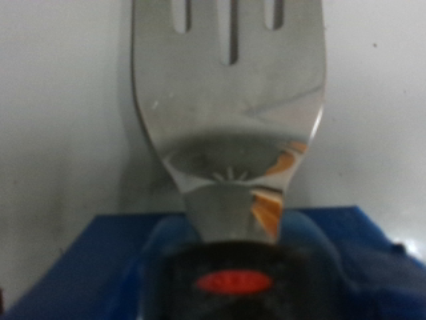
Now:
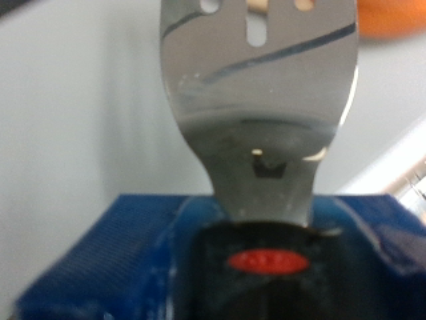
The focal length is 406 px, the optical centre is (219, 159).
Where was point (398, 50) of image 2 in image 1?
out of view
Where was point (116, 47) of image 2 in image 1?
out of view
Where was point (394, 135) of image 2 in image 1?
out of view
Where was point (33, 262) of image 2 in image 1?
out of view
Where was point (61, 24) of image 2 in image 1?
out of view
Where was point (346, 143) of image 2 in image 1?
out of view
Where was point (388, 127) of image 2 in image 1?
out of view
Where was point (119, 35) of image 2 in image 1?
out of view
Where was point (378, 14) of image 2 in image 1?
out of view
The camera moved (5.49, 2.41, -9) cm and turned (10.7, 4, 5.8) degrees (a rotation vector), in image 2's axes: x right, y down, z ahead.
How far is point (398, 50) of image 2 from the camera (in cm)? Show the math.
Same point in image 1: out of view, so can't triangulate
Depth by eye ~ 19.4 cm
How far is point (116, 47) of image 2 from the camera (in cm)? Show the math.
Same point in image 1: out of view, so can't triangulate
Depth by eye ~ 19.2 cm
